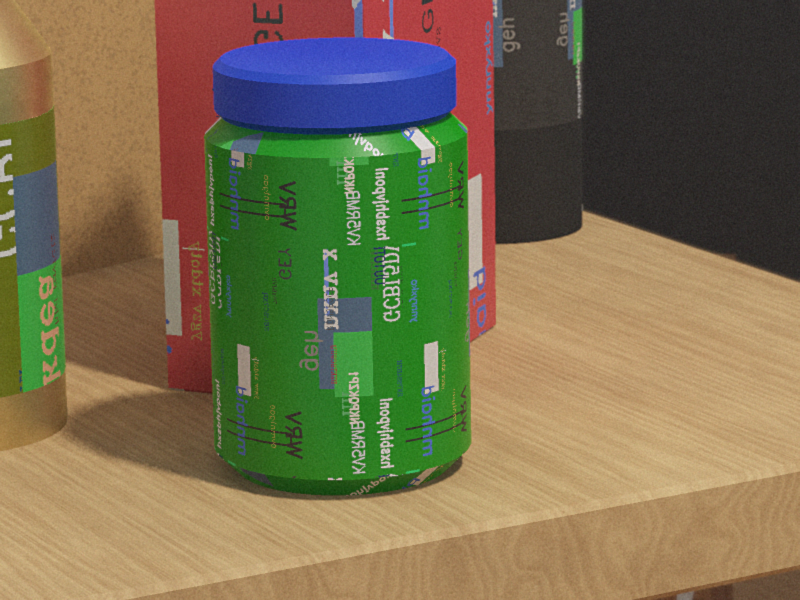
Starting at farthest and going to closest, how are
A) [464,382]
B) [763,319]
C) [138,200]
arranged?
[138,200]
[763,319]
[464,382]

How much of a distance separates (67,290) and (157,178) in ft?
0.21

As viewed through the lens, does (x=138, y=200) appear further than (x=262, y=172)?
Yes

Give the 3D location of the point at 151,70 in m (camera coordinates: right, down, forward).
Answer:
(-0.084, -0.078, 1.074)

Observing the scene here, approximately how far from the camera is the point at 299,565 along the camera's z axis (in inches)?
30.24

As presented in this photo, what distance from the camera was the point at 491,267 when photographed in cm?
97.6

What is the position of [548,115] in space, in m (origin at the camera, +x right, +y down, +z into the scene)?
(0.051, -0.063, 1.090)

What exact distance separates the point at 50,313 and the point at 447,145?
5.21 inches

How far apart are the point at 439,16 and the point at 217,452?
16.1 cm

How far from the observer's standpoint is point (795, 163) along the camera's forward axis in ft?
11.67

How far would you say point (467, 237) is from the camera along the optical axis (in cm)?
82.4

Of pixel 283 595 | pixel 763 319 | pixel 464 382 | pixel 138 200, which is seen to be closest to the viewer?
pixel 283 595

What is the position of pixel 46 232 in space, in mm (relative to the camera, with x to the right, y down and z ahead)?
(-96, -18, 863)

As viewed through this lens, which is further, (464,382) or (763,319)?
(763,319)

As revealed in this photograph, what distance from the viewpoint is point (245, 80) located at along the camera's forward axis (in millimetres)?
796

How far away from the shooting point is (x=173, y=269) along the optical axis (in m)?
0.91

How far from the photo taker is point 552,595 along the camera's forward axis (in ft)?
2.65

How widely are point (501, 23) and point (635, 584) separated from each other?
0.31m

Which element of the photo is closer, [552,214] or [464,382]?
[464,382]

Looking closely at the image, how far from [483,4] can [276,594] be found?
25.2cm

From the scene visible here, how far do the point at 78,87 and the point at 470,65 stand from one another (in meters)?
0.17

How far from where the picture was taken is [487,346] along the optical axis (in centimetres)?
96.1

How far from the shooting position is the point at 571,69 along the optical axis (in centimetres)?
109.5
